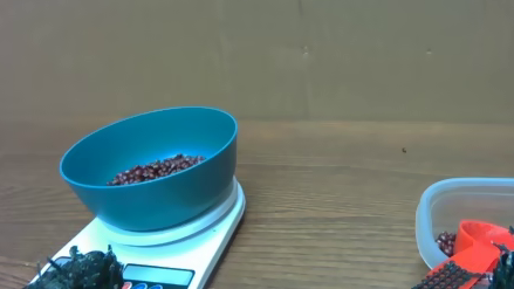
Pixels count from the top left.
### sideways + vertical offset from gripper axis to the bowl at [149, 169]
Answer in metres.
Left: 0.181 metres and down: 0.142 metres.

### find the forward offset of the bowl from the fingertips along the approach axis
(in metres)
0.295 metres.

